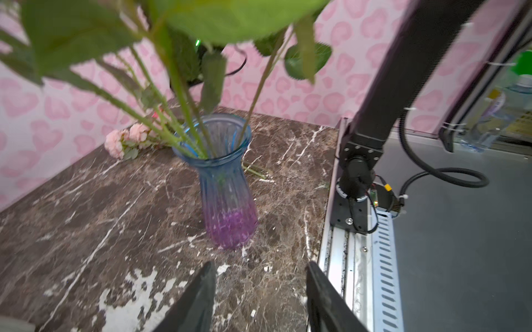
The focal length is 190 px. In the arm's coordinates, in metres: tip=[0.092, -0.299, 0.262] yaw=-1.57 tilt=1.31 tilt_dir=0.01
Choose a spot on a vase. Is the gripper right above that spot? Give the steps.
Vase: at (228, 203)
Going straight down, the gripper lands: below the image
Gap right in the image ~ -0.052 m
Gap up in the image ~ 0.139 m
Image right, in the arm's axes = (cos(yaw), sin(yaw)) = (cos(-1.57), sin(-1.57)) = (0.001, -1.000)
Image up, in the arm's axes = (-sin(yaw), cos(yaw)) = (1.000, 0.001)
Move = gap right * image right + gap up * image up = -0.052 * (0.001, -1.000) + 0.139 * (1.000, 0.001) = (0.139, 0.052) m
Goal = tip + move = (0.092, -0.299) + (0.139, 0.052) = (0.231, -0.247) m
Distance to move = sqrt(0.139**2 + 0.052**2) = 0.148 m
Lined up (within 0.02 m)? 0.148 >= 0.02, so no
